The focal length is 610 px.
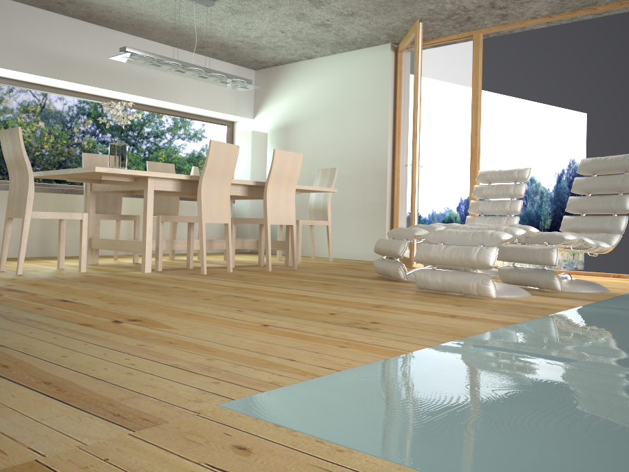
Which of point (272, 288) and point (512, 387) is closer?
point (512, 387)

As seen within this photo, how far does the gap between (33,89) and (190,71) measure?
6.71ft

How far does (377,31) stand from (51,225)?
3.89 metres

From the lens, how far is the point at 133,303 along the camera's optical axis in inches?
117

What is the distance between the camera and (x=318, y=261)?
6.62 m

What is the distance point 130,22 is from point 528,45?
13.3 ft

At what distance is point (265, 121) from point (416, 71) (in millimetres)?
2699

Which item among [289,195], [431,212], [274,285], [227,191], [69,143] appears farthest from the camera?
[431,212]

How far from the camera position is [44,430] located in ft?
3.89

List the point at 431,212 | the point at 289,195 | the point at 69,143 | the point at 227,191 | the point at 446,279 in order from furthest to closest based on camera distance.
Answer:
the point at 431,212
the point at 69,143
the point at 289,195
the point at 227,191
the point at 446,279

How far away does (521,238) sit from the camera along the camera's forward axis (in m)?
3.84

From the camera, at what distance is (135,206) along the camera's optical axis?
687 centimetres

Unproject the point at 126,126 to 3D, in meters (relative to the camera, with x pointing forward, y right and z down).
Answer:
(7.22, -2.23, -1.30)

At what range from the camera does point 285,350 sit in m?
1.97

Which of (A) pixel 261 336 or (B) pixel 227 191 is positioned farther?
(B) pixel 227 191

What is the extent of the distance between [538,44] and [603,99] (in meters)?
0.85

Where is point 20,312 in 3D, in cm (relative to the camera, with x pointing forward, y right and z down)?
(261, -124, 32)

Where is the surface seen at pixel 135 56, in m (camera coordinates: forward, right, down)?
(4.94, -1.46, -1.47)

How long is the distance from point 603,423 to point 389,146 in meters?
5.65

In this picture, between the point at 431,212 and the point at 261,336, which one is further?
the point at 431,212

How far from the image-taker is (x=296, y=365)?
177 centimetres

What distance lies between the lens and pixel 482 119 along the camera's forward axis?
6.19m

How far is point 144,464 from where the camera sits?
1037 millimetres
